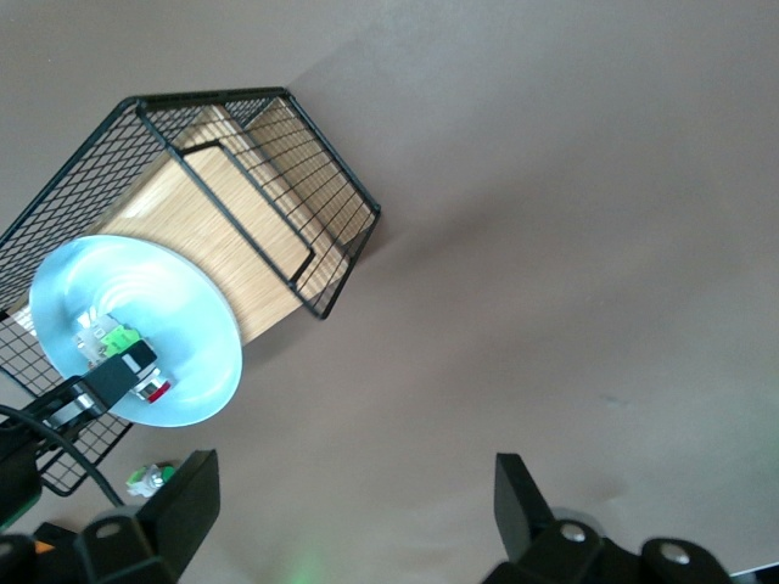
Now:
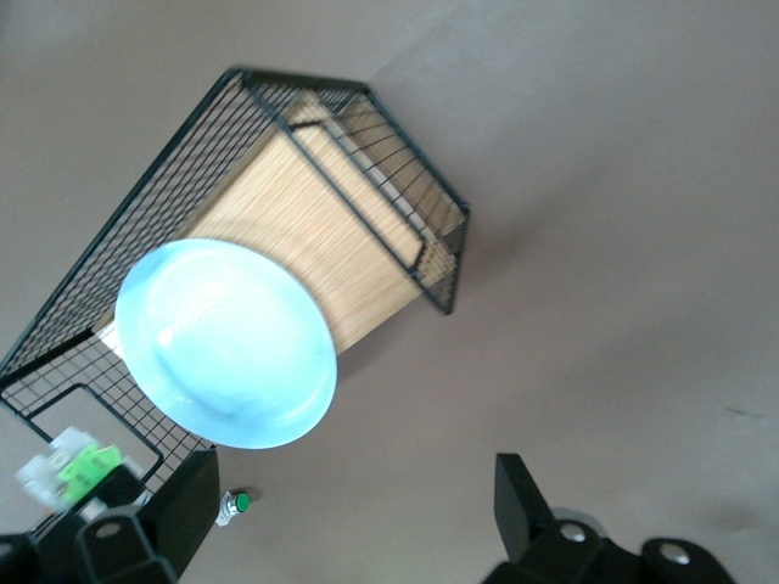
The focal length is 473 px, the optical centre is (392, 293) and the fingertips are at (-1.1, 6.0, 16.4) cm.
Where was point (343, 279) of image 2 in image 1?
[250, 276]
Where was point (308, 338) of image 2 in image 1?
[216, 329]
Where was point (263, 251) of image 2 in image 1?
[174, 248]
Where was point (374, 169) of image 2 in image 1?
[274, 182]
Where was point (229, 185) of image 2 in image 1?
[141, 187]
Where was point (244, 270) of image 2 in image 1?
[156, 265]
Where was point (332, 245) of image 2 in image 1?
[238, 247]
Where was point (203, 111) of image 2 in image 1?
[103, 132]
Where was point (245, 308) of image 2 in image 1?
[158, 299]
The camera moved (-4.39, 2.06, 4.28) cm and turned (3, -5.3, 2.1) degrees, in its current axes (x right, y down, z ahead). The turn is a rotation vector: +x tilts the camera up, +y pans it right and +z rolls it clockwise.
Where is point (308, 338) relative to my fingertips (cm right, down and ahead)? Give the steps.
In image 1: (216, 329)
Lens distortion: small
Corrected for the turn = (216, 329) rotated by (-3, 5.3, -2.1) degrees = (265, 358)
Parallax in x = 265 − 308 = -43 px
Pixels from centre = 265 − 392 = -127 px
Depth = (focal length × move right − pixels from centre × move ahead) ÷ parallax = (473 × (-4.39) − (-127) × 4.28) ÷ (-43) = (-2076.47 − (-543.56)) ÷ (-43) = -1532.91 ÷ (-43) = 35.6 cm
Right of the camera = (x − centre x) × depth ÷ focal length = (308 − 392) × 35.6 ÷ 473 = -6.3 cm
Down from the camera = (y − centre y) × depth ÷ focal length = (338 − 293) × 35.6 ÷ 473 = 3.4 cm
From the fingertips = (right, down, depth) − fingertips = (-6.3, 3.4, 35.6) − (-1.1, 6.0, 16.4) = (-5.2, -2.6, 19.2) cm
Would closing now pinch that exact spot? no
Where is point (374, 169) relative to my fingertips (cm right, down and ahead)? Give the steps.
In image 1: (274, 182)
Lens distortion: small
Corrected for the turn = (274, 182) rotated by (-3, 5.3, -2.1) degrees = (317, 213)
Parallax in x = 317 − 374 = -57 px
Pixels from centre = 317 − 392 = -75 px
Depth = (focal length × move right − pixels from centre × move ahead) ÷ parallax = (473 × (-4.39) − (-75) × 4.28) ÷ (-57) = (-2076.47 − (-321)) ÷ (-57) = -1755.47 ÷ (-57) = 30.8 cm
Right of the camera = (x − centre x) × depth ÷ focal length = (374 − 392) × 30.8 ÷ 473 = -1.2 cm
Down from the camera = (y − centre y) × depth ÷ focal length = (169 − 293) × 30.8 ÷ 473 = -8.1 cm
From the fingertips = (right, down, depth) − fingertips = (-1.2, -8.1, 30.8) − (-1.1, 6.0, 16.4) = (-0.1, -14.1, 14.4) cm
Would closing now pinch that exact spot? no
